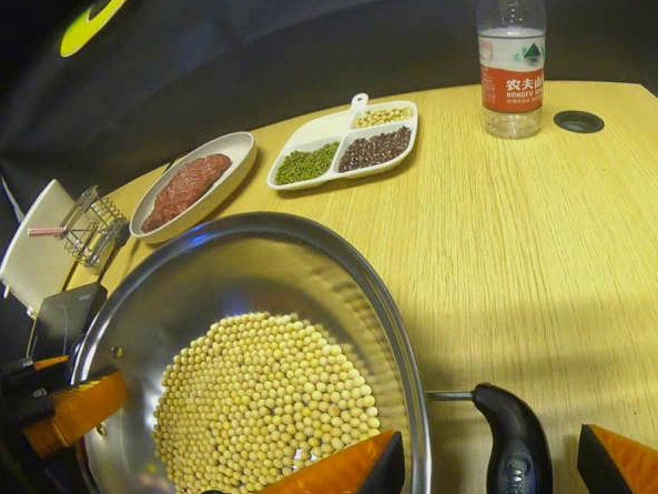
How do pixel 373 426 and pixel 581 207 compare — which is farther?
pixel 581 207

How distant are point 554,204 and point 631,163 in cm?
10.5

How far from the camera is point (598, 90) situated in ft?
1.098

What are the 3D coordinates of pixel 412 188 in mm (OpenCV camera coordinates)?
(71, -59, 307)

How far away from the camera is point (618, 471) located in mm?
62

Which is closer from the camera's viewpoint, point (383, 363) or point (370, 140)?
point (383, 363)

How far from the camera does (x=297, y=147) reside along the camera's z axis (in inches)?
16.71

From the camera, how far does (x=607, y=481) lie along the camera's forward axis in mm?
64

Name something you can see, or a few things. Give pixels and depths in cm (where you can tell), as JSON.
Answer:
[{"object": "clear bottle", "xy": [510, 50]}, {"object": "light wood-grain table", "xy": [614, 261], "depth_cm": 17.3}]

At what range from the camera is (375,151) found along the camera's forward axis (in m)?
0.351

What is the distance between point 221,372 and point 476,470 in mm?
179

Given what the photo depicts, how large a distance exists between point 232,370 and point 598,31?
568mm

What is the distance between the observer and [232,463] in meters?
0.179

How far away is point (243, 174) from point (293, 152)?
6.7cm

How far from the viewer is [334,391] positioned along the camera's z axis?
186 mm

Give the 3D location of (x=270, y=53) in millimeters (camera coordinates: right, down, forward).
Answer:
(-123, -315, 455)

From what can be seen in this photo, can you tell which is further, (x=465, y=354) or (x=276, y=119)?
(x=276, y=119)

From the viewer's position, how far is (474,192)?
271 millimetres
